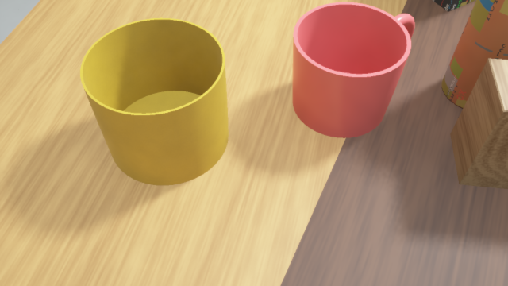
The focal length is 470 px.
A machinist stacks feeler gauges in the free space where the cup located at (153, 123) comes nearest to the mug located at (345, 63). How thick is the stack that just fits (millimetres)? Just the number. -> 55
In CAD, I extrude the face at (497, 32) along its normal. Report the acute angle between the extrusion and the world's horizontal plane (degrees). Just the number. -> 0
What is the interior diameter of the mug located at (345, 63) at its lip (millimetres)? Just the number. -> 82
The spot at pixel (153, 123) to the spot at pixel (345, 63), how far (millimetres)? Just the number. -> 202
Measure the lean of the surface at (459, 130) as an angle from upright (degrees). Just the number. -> 0
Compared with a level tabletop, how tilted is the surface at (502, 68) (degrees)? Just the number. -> 0
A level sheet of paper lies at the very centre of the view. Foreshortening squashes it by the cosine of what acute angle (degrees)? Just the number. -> 39
